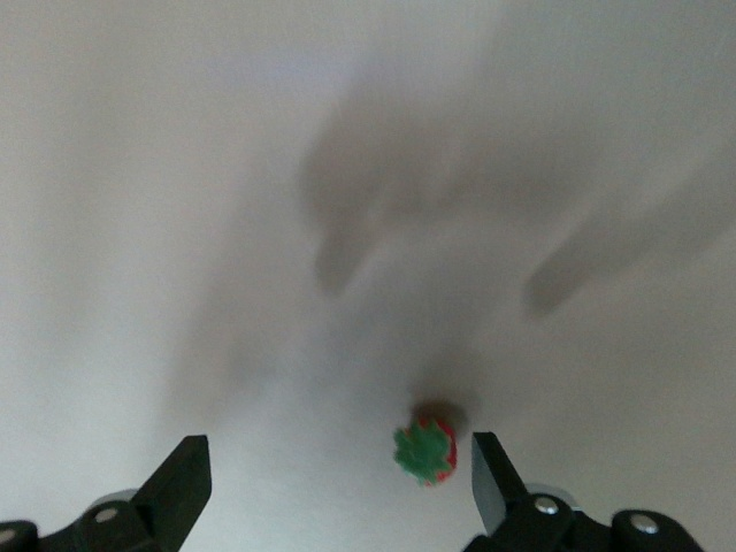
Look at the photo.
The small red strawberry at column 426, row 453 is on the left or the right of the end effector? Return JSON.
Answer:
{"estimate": "right"}
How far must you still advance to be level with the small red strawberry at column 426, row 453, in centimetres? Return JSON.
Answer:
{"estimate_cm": 4.7}
